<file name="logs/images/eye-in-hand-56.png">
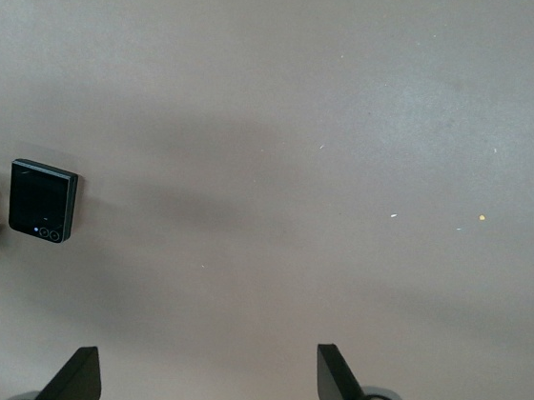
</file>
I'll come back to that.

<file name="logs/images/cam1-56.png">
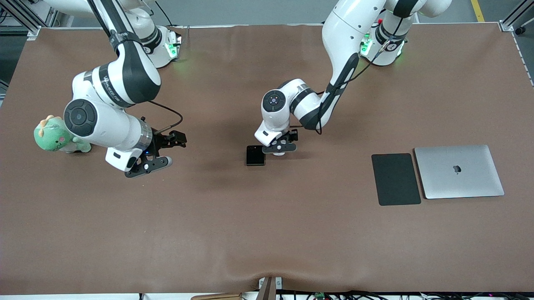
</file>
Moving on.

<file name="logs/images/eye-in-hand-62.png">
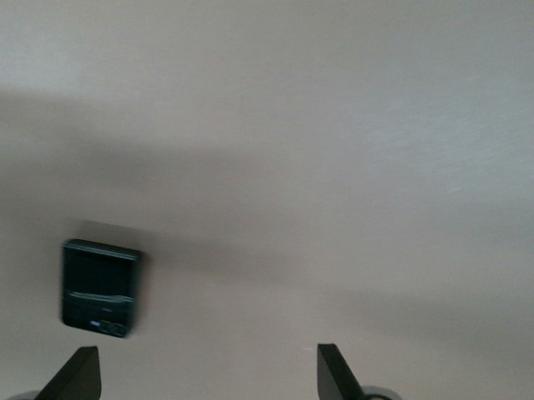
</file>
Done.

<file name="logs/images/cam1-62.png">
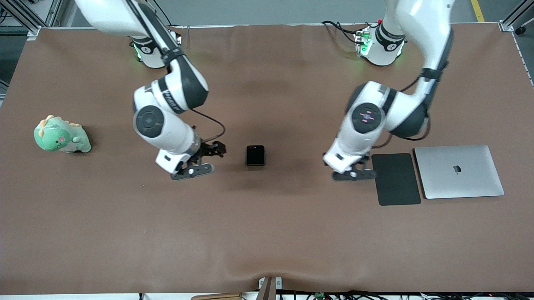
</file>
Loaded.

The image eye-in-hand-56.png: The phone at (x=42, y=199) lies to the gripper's left.
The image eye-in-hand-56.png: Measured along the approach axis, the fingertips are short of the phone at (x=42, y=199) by 26 cm.
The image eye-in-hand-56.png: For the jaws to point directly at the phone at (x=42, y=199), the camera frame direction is up.
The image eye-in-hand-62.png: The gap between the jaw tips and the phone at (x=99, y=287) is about 20 cm.
